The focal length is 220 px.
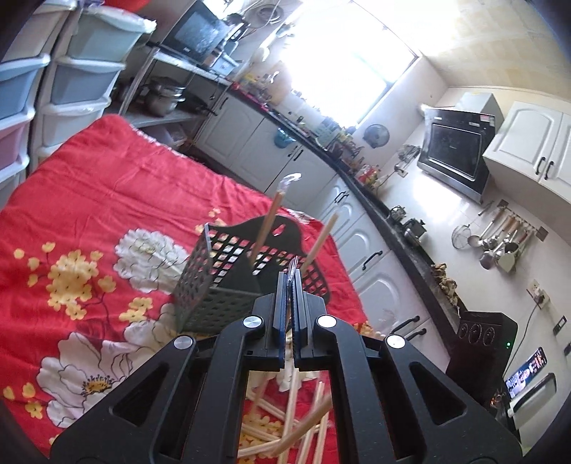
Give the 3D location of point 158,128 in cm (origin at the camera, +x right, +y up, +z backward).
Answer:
(-81.6, 64.2, -114.9)

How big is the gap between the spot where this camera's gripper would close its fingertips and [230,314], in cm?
12.3

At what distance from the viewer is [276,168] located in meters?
1.921

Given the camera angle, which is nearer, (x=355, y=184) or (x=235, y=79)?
(x=355, y=184)

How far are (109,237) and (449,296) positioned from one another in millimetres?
1260

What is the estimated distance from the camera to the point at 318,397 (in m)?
0.253

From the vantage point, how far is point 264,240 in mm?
241

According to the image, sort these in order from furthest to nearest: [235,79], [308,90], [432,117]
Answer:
1. [308,90]
2. [235,79]
3. [432,117]

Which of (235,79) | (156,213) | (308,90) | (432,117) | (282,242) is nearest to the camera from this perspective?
(282,242)

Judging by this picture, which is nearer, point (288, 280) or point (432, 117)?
point (288, 280)

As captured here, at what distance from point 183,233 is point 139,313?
16.5 centimetres

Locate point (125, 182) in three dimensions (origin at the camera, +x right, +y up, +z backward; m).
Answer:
(-0.285, 0.081, -0.312)

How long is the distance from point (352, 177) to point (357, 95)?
1219 millimetres

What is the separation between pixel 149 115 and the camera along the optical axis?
2.983 feet

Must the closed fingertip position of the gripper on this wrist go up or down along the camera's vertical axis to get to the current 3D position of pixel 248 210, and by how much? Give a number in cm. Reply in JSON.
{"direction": "up", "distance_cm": 7.7}

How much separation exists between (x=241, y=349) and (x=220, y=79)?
1.719 meters

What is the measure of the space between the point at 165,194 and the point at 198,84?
5.719 ft

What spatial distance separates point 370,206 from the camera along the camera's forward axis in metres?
1.150

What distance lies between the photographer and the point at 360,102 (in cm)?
214.9

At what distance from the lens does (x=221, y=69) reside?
128.0 centimetres

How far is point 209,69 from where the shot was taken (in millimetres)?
1044

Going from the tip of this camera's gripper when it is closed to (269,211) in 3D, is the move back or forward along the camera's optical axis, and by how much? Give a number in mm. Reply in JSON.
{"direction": "forward", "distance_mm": 97}

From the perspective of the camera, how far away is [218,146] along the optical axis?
1834mm

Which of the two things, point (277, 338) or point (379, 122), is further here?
point (379, 122)

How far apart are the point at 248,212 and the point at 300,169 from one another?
148.7 cm

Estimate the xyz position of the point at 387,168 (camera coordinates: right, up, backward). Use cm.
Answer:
(115.6, 66.8, -224.3)

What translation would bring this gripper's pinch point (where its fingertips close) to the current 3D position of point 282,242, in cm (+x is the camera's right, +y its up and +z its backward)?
(-0.3, 1.6, -14.9)
